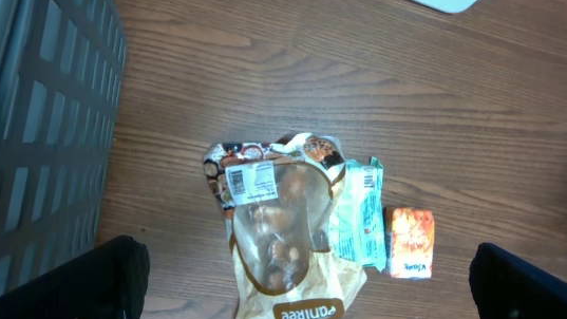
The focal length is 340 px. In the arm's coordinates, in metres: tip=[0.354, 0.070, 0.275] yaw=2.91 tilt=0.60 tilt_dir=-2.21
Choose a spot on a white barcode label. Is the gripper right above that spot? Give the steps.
White barcode label: pixel (252, 186)
Going straight down, the gripper lands at: (238, 192)
Gap right in the picture ≈ 0.013 m
Gap up in the picture ≈ 0.006 m
Picture right, in the arm's axes = (cos(yaw), sin(yaw)) = (cos(2.91), sin(2.91)) = (-0.973, 0.230)
Picture up, in the arm's axes = (-sin(yaw), cos(yaw)) = (-0.230, -0.973)
Move = gap right · picture right + gap up · picture up = 0.013 · (-0.973, 0.230) + 0.006 · (-0.230, -0.973) = (-0.014, -0.003) m
Goal = tip + move = (0.354, 0.070) + (-0.014, -0.003) = (0.340, 0.067) m
Distance to move = √((-0.014)² + (-0.003)²) = 0.014 m
Lined up (within 0.02 m)? 0.014 < 0.02, so yes
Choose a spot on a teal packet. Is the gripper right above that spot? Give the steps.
Teal packet: pixel (355, 223)
Going straight down, the gripper lands at: (238, 192)
Gap right in the picture ≈ 0.125 m
Gap up in the picture ≈ -0.035 m
Picture right, in the arm's axes = (cos(yaw), sin(yaw)) = (cos(2.91), sin(2.91)) = (-0.973, 0.230)
Picture up, in the arm's axes = (-sin(yaw), cos(yaw)) = (-0.230, -0.973)
Move = gap right · picture right + gap up · picture up = 0.125 · (-0.973, 0.230) + (-0.035) · (-0.230, -0.973) = (-0.114, 0.063) m
Goal = tip + move = (0.354, 0.070) + (-0.114, 0.063) = (0.240, 0.133) m
Distance to move = √((-0.114)² + 0.063²) = 0.130 m
Lined up (within 0.02 m)? 0.130 ≥ 0.02, so no
